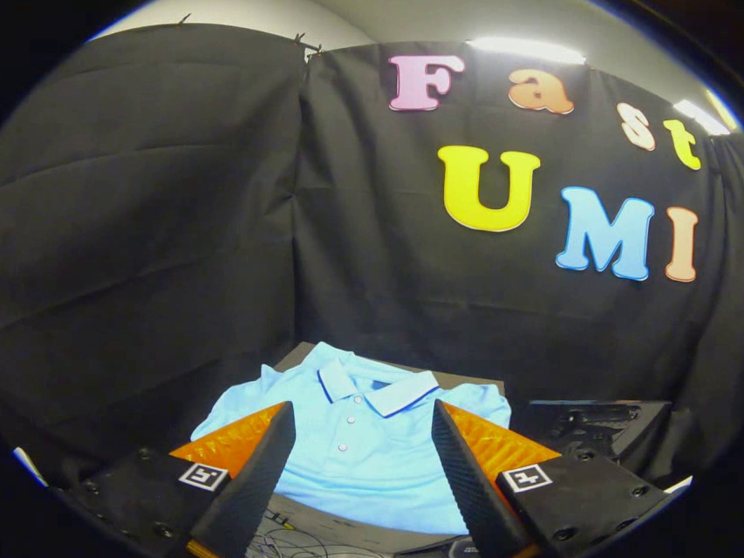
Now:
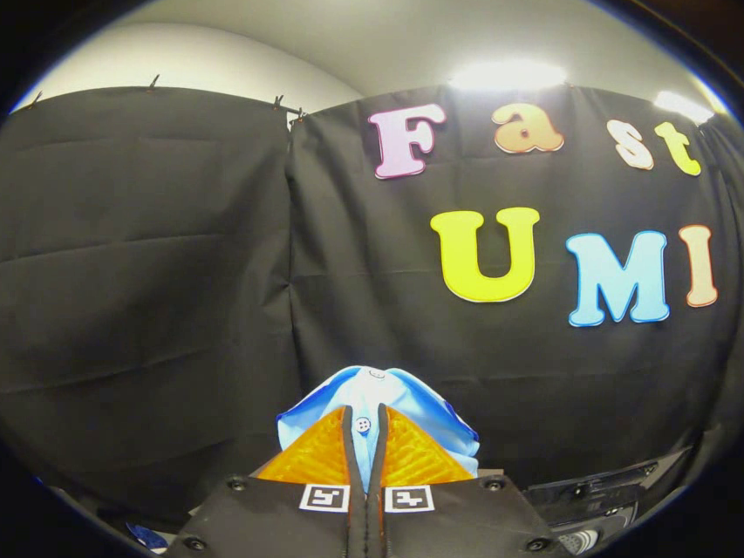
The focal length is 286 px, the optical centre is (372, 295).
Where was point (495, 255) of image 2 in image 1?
[495, 189]
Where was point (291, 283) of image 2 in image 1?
[295, 195]
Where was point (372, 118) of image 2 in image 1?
[392, 59]
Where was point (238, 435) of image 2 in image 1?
[225, 354]
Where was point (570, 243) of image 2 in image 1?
[566, 192]
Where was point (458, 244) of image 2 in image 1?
[461, 174]
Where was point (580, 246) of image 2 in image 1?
[574, 196]
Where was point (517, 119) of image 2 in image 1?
[533, 81]
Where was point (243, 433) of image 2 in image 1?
[231, 352]
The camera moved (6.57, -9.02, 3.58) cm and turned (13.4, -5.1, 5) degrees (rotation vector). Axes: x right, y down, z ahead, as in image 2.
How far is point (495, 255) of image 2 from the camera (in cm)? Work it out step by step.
Same point in image 1: (495, 189)
Lens distortion: too large to triangulate
Depth by eye ~ 77.6 cm
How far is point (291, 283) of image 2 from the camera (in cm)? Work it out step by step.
Same point in image 1: (295, 195)
Lens distortion: too large to triangulate
Depth by eye ~ 89.5 cm
